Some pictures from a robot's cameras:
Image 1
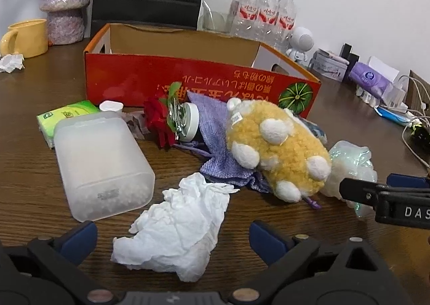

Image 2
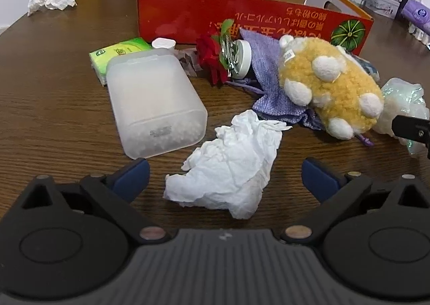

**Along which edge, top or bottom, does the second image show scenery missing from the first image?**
bottom

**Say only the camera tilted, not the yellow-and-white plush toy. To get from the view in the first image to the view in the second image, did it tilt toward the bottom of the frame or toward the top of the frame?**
toward the bottom of the frame

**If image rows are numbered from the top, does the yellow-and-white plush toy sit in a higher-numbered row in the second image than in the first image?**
no

